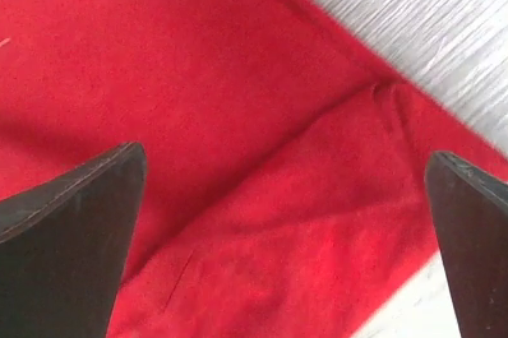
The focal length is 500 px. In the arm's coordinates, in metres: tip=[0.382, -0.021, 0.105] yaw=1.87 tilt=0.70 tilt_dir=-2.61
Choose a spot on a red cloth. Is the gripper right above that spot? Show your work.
Red cloth: pixel (73, 14)
Going straight down, the gripper lands at: (322, 105)
Gap right in the picture ≈ -0.119 m
Gap up in the picture ≈ 0.041 m
Picture right, in the arm's axes = (cos(yaw), sin(yaw)) = (cos(1.87), sin(1.87)) = (-0.295, 0.956)
Picture up, in the arm's axes = (-sin(yaw), cos(yaw)) = (-0.956, -0.295)
Move = gap right × picture right + gap up × picture up = -0.119 × (-0.295, 0.956) + 0.041 × (-0.956, -0.295) = (-0.004, -0.126) m
Target = tip + move = (0.382, -0.021) + (-0.004, -0.126) = (0.378, -0.147) m
Distance to move = √((-0.004)² + (-0.126)²) = 0.126 m
Lined up (within 0.02 m)? 0.126 ≥ 0.02, so no
